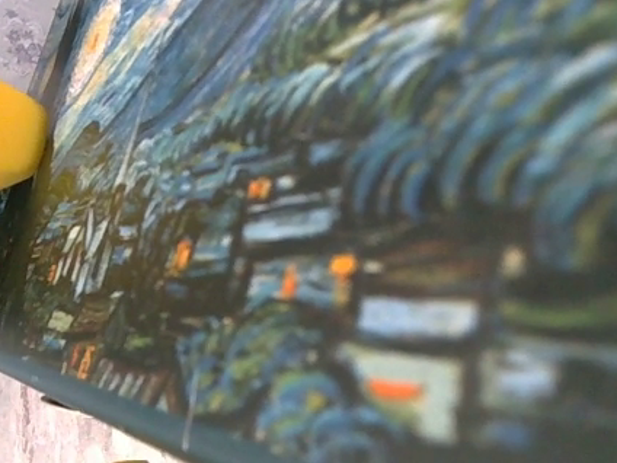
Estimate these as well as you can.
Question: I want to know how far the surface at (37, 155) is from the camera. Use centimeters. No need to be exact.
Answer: Looks like 11 centimeters.

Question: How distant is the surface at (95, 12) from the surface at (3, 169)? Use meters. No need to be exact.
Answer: 0.04 meters or so.

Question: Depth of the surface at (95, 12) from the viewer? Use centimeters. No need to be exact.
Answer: Its depth is about 11 centimeters.

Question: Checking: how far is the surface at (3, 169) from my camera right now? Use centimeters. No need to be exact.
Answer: Around 10 centimeters.

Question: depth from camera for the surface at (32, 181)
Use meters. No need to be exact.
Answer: Close to 0.11 meters.

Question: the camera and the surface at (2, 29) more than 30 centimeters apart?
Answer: Yes

